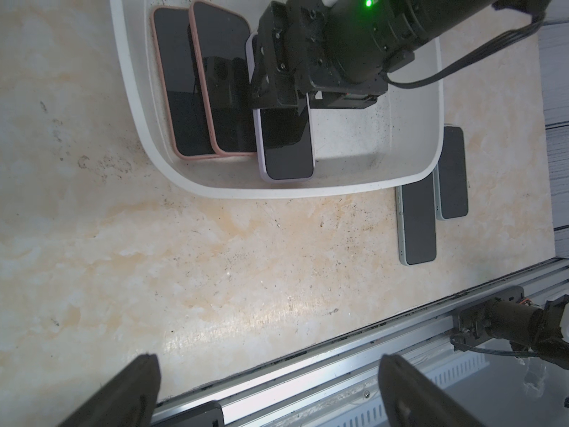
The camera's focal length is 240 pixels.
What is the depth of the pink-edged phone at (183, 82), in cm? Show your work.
Real size ≈ 3.9 cm
Edges: (163, 87), (199, 79)
Size in the image = √((199 − 163)² + (87 − 79)²) = 37 px
Distance from the camera = focal length × real size ÷ size in the image = 240 × 3.9 ÷ 37 = 25.3 cm
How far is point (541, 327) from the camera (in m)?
0.360
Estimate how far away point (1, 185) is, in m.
0.214
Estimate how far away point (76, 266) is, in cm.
23.3
